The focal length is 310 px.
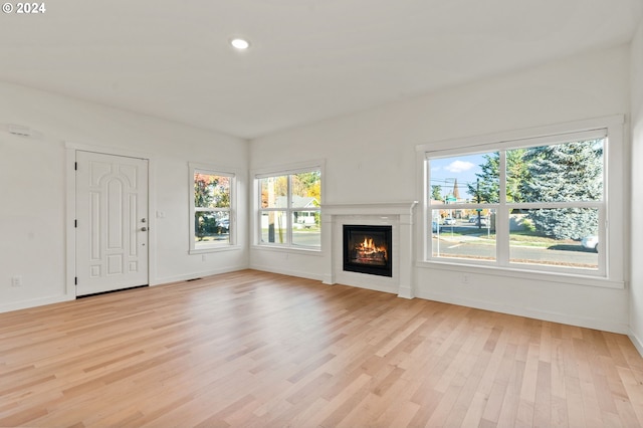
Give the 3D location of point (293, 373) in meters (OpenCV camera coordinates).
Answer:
(-0.21, 1.20, 2.36)

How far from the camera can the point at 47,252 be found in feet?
14.0

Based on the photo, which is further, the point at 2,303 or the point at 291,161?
the point at 291,161

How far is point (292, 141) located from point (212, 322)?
12.2 ft

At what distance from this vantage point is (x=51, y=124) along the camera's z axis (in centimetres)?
429

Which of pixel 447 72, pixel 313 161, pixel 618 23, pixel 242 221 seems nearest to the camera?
pixel 618 23

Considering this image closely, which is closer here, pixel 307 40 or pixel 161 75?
pixel 307 40

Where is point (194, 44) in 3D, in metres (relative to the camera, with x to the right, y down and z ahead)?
(-1.25, -1.66, 3.06)

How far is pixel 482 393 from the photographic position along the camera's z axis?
6.91ft

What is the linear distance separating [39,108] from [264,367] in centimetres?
458

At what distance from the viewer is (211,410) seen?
6.29 feet

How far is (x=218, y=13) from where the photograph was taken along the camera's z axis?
2.60 meters

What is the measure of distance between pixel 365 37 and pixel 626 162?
286 cm

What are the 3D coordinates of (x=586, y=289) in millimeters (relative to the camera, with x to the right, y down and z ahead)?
(2801, 803, 3303)

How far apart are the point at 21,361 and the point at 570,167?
5.62m

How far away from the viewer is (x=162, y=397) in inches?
80.8

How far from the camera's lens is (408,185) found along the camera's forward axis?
459 cm

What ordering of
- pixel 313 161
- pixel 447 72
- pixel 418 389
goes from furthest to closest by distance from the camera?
pixel 313 161, pixel 447 72, pixel 418 389

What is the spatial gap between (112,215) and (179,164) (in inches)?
56.0

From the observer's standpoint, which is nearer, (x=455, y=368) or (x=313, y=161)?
(x=455, y=368)

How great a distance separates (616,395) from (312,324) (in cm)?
245

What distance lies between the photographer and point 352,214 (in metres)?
5.17

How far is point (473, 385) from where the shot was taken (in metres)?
2.20
